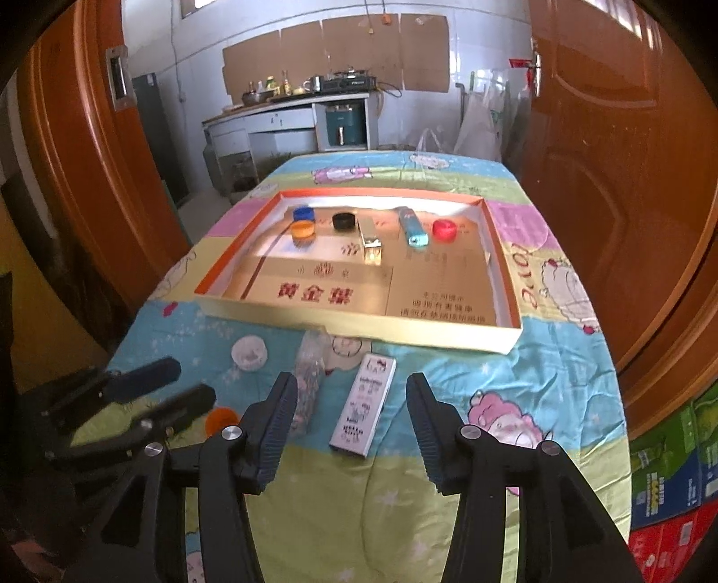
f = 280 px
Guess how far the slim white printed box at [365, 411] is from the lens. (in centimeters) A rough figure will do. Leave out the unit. 18
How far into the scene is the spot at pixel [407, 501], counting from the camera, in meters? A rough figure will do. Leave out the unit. 0.14
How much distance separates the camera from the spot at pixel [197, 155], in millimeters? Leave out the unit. 2154
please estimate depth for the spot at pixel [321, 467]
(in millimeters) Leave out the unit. 163
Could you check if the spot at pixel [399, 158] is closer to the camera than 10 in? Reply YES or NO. NO
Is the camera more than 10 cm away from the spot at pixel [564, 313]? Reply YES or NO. YES
